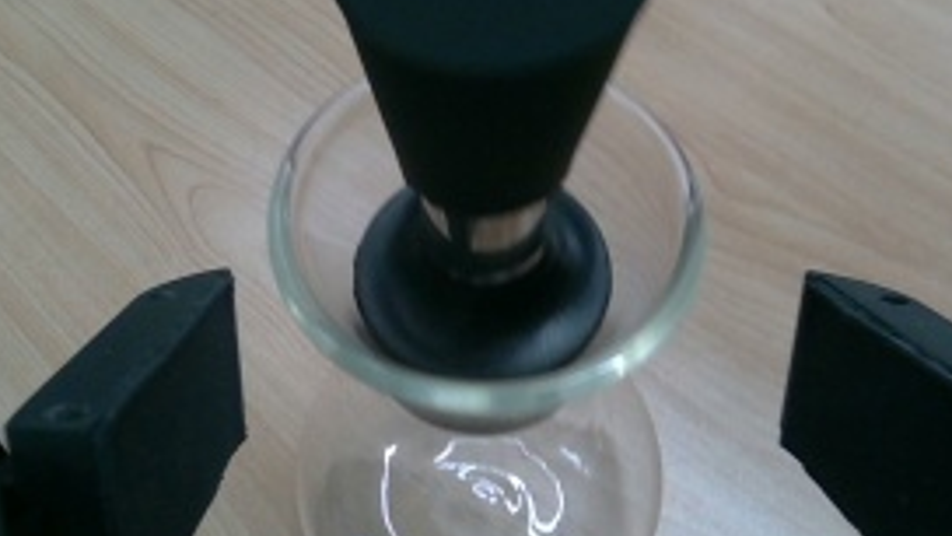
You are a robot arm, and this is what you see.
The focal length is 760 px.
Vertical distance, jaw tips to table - 11.8 cm
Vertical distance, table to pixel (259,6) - 0.0 cm
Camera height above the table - 22.0 cm
